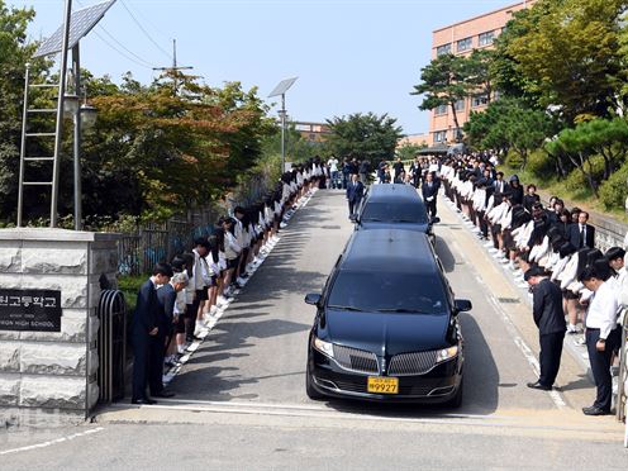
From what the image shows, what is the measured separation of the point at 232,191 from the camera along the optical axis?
2743 cm

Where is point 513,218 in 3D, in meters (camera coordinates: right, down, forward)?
(4.63, -0.40, 18.70)

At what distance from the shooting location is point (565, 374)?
11.4 metres

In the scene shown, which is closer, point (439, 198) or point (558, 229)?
point (558, 229)

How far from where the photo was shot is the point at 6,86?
19214 millimetres

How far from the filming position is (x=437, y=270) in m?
11.3

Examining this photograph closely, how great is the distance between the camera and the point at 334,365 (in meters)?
9.47

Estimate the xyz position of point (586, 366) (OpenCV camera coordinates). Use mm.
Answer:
(3973, 1908, 11711)

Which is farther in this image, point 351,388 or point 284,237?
point 284,237

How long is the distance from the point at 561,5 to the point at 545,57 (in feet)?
19.4

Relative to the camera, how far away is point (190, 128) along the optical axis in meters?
16.9

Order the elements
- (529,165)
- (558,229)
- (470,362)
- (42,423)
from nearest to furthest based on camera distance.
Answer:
(42,423) < (470,362) < (558,229) < (529,165)

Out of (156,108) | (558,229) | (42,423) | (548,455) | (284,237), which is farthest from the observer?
(284,237)

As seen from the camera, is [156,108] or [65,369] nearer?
[65,369]

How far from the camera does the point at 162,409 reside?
948 centimetres

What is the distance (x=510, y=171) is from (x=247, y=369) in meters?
30.8

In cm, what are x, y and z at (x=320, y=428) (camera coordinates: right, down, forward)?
(8, 211, 881)

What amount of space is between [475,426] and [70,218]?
13.4 m

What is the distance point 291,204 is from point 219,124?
1243 centimetres

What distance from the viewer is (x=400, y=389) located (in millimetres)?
9258

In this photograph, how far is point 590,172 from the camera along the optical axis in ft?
84.1

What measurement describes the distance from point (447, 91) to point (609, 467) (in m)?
58.6

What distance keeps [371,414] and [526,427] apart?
1.77 m
